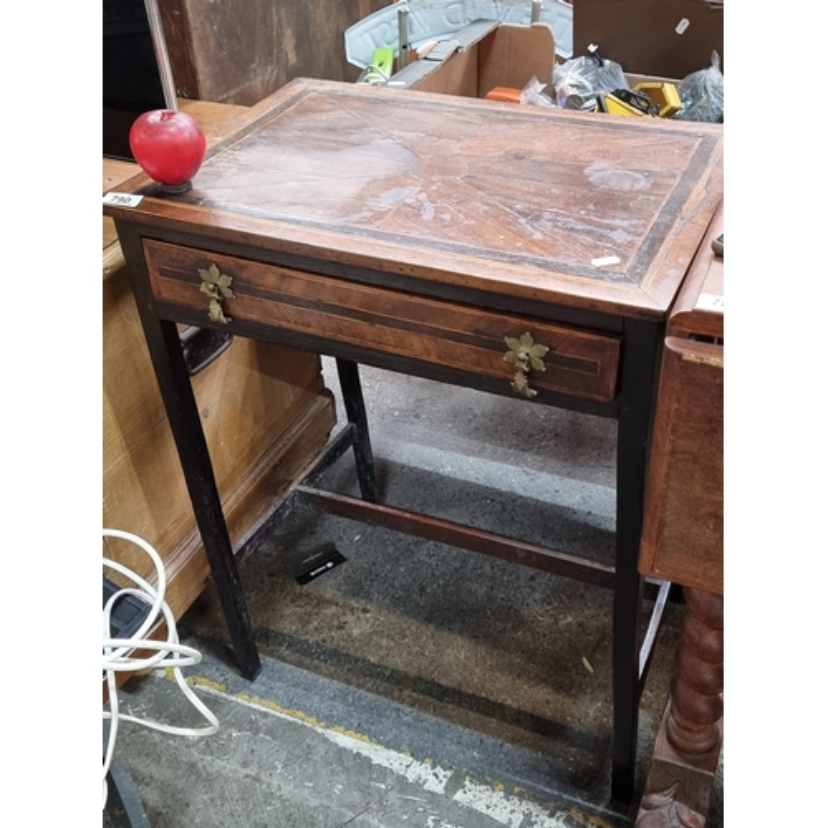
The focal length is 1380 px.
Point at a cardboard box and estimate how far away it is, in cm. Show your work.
Location: (482, 60)
Endpoints: (388, 81), (553, 45)
Span in the image = √((553 - 388)² + (81 - 45)²) = 169 px
Actual span ≈ 28.3 cm
Depth = focal length · actual span / span in the image = 1380 · 28.3 / 169 = 231.1 cm
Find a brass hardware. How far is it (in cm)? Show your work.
Location: (525, 361)
Endpoints: (524, 335), (529, 398)
Span in the image = √((529 - 524)² + (398 - 335)²) = 63 px
Actual span ≈ 6.4 cm
Depth = focal length · actual span / span in the image = 1380 · 6.4 / 63 = 140.2 cm
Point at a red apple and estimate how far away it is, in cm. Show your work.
Location: (168, 144)
Endpoints: (139, 116), (194, 173)
Span in the image = √((194 - 139)² + (173 - 116)²) = 79 px
Actual span ≈ 8.5 cm
Depth = focal length · actual span / span in the image = 1380 · 8.5 / 79 = 148.5 cm
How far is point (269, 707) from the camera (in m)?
1.882
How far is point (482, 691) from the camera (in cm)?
188.2
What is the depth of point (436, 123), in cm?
166.5
